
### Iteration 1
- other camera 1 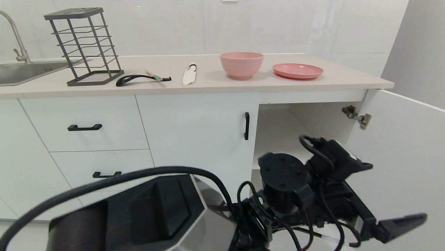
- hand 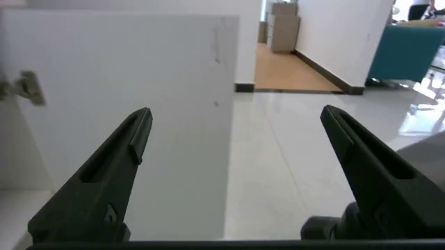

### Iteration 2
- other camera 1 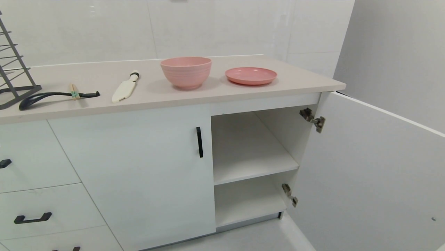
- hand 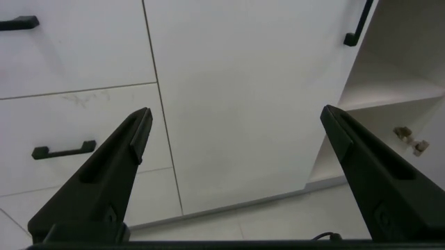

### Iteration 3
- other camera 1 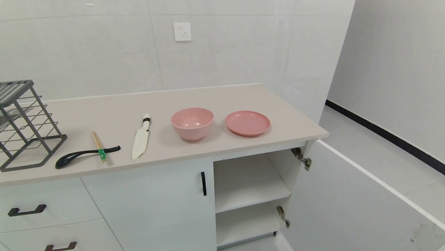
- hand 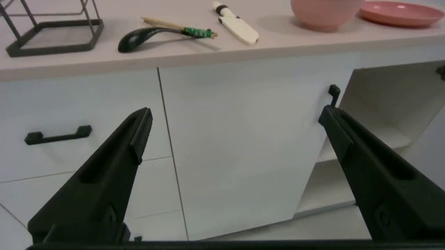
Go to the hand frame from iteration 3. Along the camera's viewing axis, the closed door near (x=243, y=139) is 519 millimetres out.
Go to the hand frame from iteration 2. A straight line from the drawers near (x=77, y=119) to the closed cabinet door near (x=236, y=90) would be 291 millimetres long.
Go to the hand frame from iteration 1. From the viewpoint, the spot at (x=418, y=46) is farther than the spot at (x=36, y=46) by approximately 1684 millimetres.
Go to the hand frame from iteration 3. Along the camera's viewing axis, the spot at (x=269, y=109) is 481 millimetres out.
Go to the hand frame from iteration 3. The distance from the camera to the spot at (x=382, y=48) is 433 millimetres.
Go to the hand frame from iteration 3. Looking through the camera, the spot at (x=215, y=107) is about 447 millimetres away.
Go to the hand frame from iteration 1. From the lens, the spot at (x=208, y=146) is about 493 millimetres away.
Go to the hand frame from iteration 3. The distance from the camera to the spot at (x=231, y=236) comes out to 901 millimetres.
